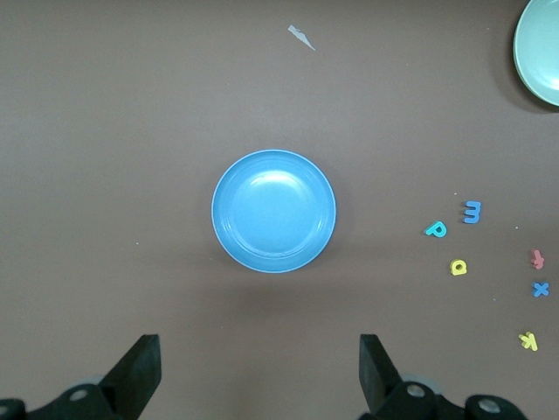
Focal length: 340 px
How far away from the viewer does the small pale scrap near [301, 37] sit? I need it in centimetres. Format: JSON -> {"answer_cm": 53.1}
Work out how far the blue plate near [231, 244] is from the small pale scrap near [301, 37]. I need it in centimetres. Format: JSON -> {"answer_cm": 34.8}
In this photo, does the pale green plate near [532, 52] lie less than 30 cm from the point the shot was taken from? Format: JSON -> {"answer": false}
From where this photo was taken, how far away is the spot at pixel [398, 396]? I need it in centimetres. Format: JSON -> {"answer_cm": 10.3}
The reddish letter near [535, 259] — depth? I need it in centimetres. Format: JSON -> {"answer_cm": 56.9}
